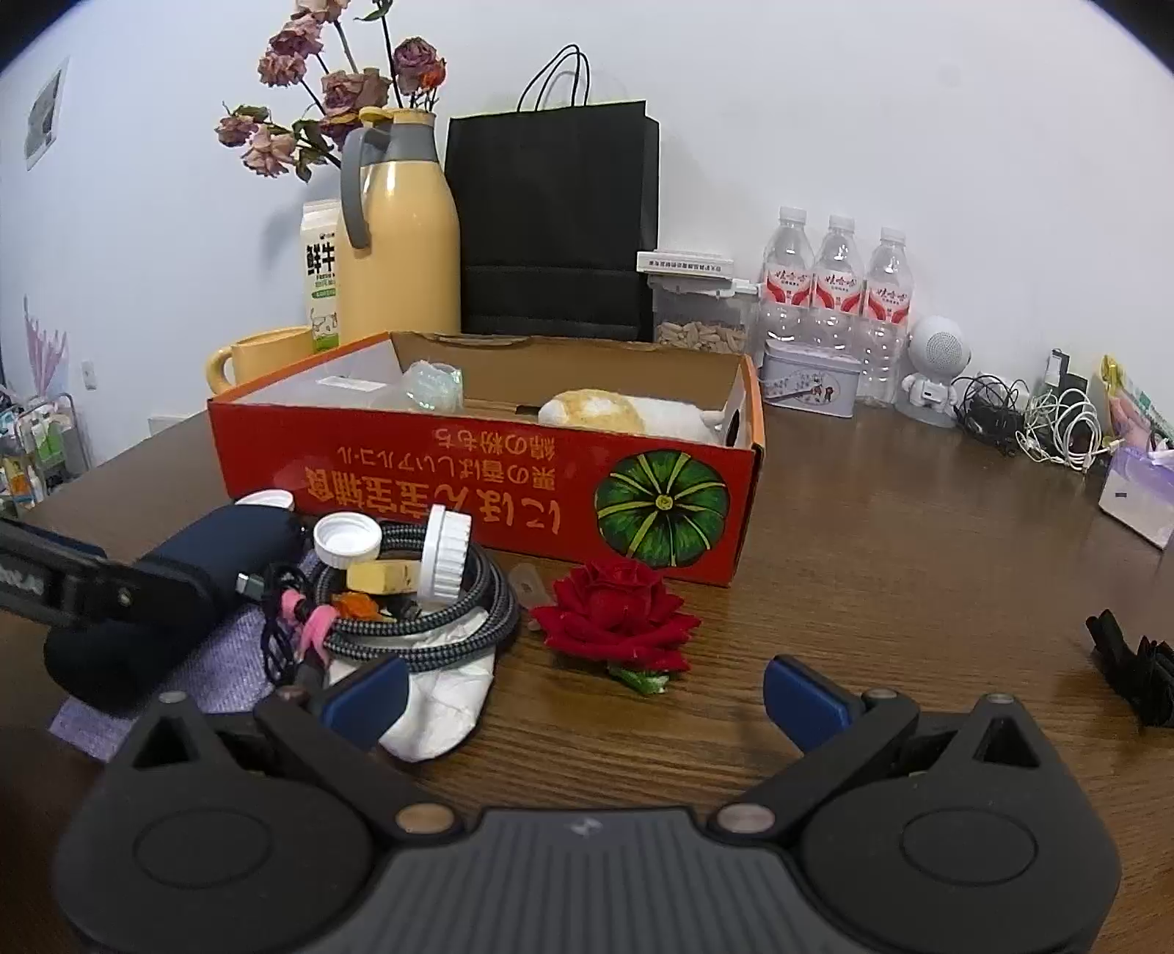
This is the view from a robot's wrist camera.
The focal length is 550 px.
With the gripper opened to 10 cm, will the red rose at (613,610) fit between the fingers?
Yes

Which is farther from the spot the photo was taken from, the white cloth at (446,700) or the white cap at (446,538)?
Probably the white cap.

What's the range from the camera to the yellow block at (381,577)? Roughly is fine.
It's 20 cm away.

